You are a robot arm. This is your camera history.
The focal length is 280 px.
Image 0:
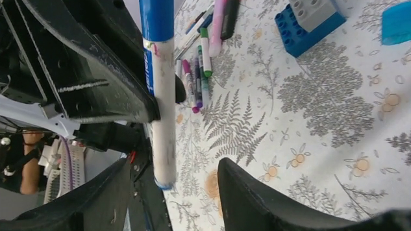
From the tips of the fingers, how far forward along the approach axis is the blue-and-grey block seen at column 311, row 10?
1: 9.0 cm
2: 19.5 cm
2
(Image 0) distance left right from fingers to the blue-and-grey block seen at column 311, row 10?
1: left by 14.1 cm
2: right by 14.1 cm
2
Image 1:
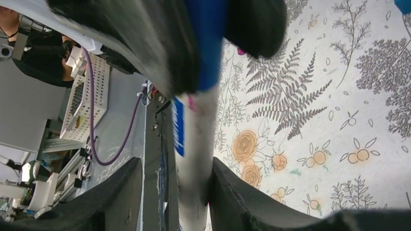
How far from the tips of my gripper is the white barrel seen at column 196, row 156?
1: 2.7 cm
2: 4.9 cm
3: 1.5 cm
2
